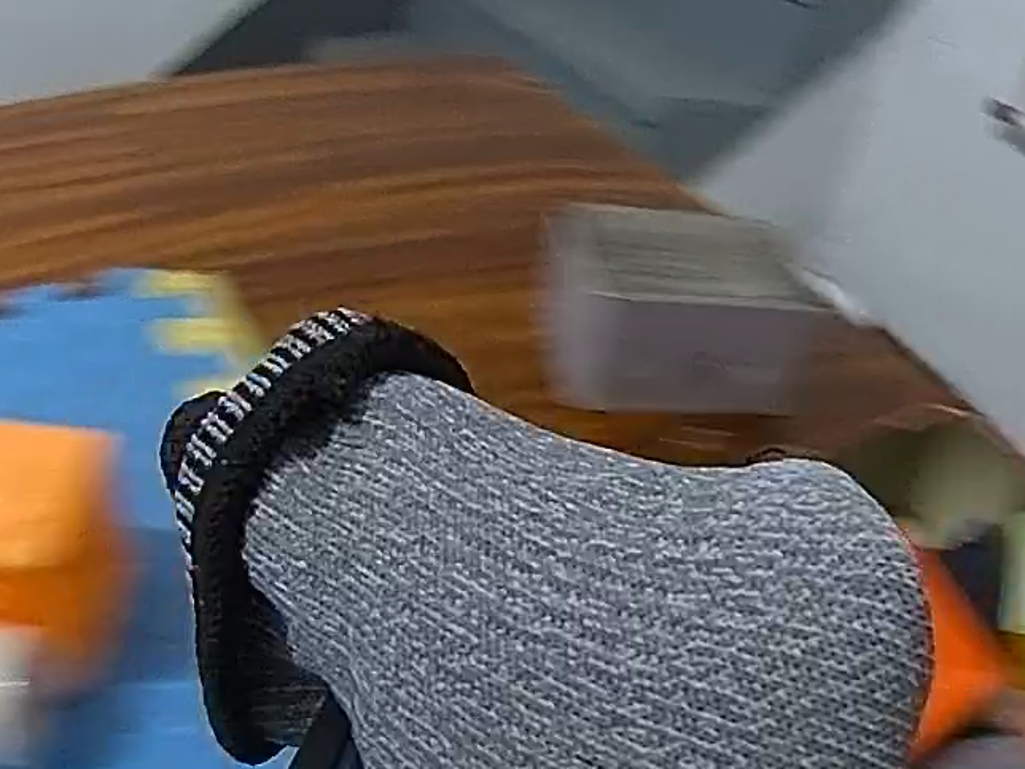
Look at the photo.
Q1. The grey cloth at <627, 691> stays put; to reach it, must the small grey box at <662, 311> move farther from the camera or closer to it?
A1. Closer

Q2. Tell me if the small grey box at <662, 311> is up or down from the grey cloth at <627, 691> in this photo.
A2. Up

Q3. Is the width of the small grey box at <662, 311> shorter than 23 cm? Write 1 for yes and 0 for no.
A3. 1

